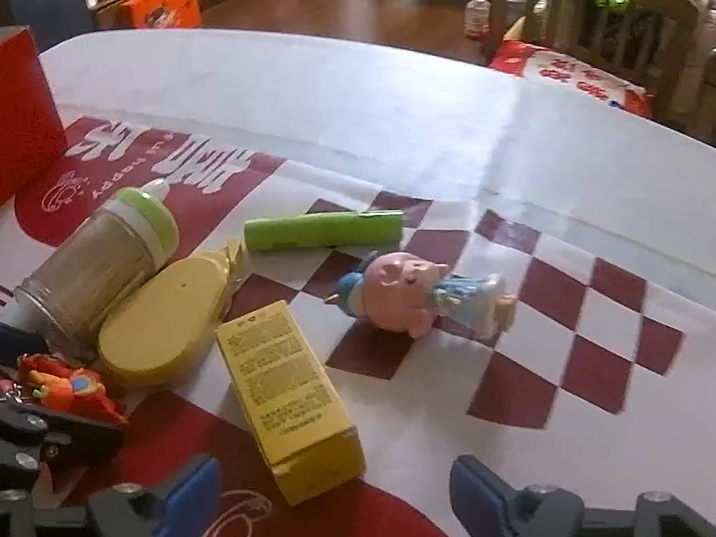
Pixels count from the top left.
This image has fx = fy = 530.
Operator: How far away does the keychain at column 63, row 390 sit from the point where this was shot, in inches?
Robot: 7
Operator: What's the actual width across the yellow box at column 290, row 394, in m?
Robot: 0.03
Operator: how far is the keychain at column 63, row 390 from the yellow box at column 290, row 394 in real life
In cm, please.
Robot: 9
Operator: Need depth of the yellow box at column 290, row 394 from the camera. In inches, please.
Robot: 7
